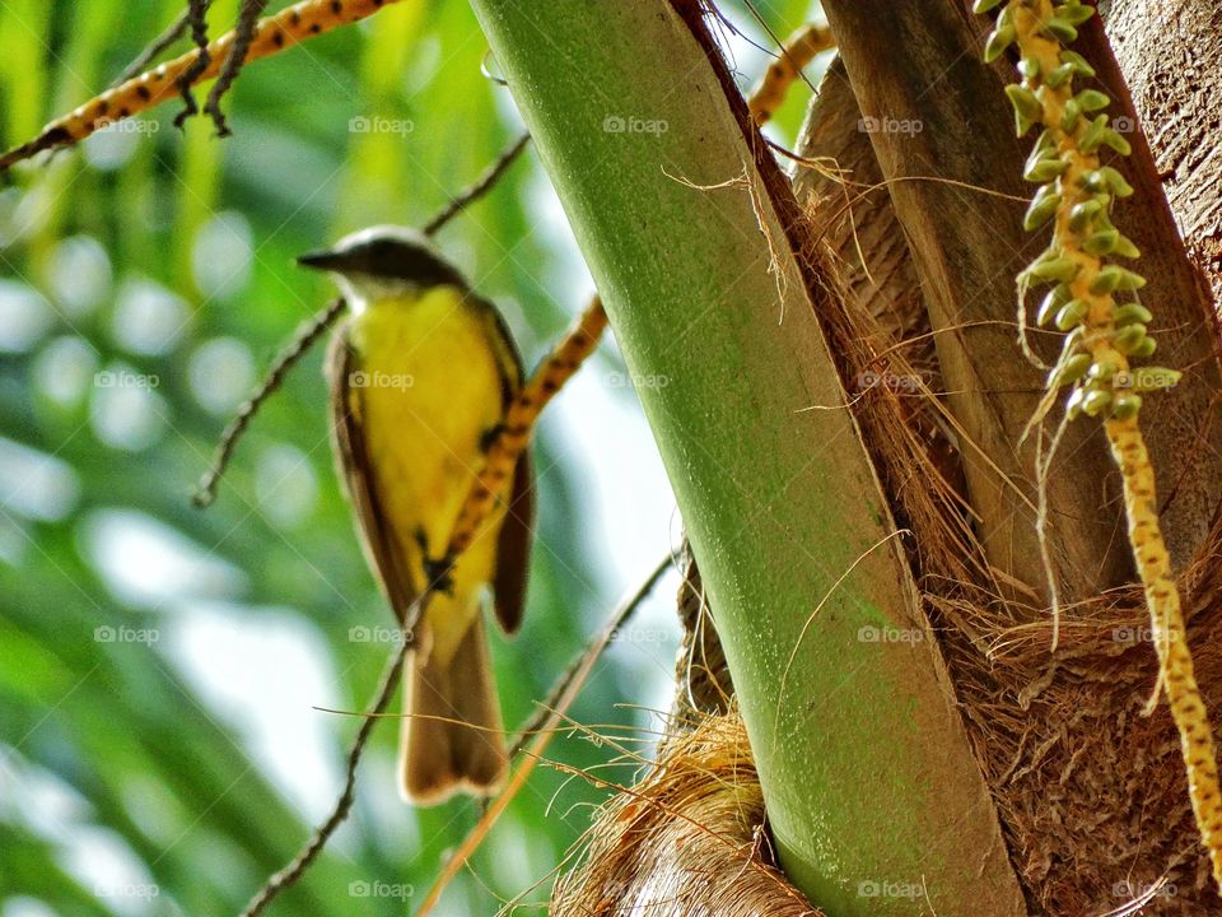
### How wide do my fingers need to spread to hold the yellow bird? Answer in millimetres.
53 millimeters

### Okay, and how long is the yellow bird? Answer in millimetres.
170 millimeters

